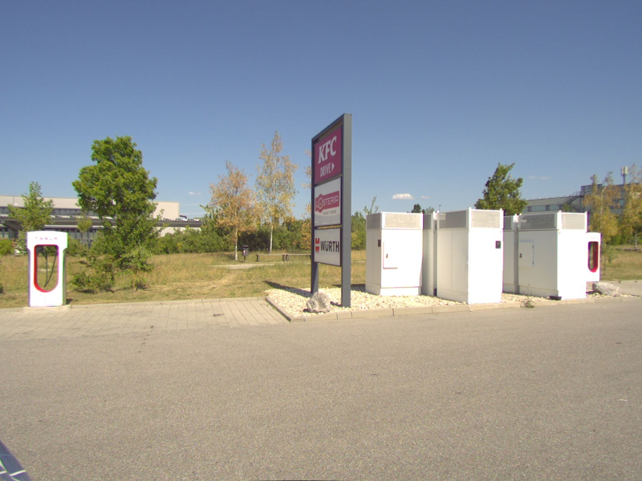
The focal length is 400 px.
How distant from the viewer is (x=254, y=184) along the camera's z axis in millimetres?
29697

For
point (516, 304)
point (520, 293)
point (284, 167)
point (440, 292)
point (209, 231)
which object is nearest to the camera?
point (516, 304)

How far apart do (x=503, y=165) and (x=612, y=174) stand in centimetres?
2977

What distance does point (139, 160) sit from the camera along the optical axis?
15781 mm

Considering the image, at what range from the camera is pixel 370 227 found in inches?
456

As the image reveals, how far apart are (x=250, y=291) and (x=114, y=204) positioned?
25.3 ft

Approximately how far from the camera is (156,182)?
52.4 feet

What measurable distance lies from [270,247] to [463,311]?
22019mm

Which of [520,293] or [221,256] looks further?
[221,256]

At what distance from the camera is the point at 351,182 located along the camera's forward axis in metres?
9.05

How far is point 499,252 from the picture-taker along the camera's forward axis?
1003 cm

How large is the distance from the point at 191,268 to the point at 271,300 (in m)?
8.30

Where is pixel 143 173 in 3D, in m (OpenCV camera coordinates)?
(-6.71, -2.45, 14.85)

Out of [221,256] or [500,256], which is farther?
[221,256]

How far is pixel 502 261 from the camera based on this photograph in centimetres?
1002

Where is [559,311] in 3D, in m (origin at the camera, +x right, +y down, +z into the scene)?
(5.34, 1.56, 9.27)

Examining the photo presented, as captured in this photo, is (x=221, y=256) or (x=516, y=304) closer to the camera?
(x=516, y=304)

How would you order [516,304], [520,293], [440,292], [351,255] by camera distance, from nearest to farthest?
[351,255] < [516,304] < [440,292] < [520,293]

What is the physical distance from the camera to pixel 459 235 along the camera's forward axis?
1012 centimetres

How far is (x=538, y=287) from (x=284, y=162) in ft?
70.8

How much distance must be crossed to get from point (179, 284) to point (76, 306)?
4377 mm

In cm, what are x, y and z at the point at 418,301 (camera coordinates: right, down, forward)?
(244, 148, 1017)

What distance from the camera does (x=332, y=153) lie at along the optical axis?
9.80 metres
